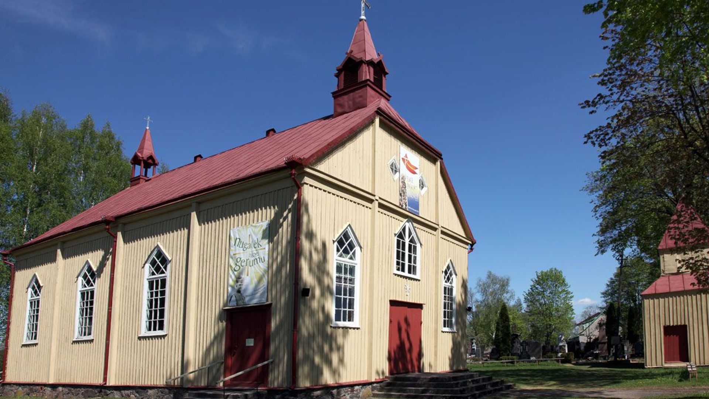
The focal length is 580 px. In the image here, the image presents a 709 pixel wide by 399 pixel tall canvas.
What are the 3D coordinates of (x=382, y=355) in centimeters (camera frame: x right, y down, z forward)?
(75, 415, 1541)

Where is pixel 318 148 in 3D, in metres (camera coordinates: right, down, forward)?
(-0.86, -1.22, 13.90)

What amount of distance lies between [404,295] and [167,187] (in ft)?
29.6

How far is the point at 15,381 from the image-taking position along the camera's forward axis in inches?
867

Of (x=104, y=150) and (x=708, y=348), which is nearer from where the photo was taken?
(x=708, y=348)

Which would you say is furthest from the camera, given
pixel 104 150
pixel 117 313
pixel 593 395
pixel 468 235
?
pixel 104 150

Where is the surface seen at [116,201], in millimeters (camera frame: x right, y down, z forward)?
(-9520, 96, 23250)

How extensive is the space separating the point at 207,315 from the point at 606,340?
40.6 m

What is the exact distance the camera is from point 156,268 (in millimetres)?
17359

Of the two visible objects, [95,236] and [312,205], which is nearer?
[312,205]

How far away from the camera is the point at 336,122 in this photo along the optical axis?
57.5 feet

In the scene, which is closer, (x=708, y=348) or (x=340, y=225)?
(x=340, y=225)

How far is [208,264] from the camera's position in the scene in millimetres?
15398

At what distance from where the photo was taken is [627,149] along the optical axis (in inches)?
745

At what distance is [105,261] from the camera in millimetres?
19172

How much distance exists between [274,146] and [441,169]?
19.1ft

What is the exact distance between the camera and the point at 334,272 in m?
14.1

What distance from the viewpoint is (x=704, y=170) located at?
17156mm

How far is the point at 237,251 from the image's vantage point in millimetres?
14617

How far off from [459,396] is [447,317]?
5711 millimetres

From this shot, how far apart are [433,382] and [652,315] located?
15.2 meters

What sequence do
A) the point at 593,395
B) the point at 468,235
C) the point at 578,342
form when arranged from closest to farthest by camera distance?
the point at 593,395
the point at 468,235
the point at 578,342

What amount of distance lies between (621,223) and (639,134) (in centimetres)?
1510
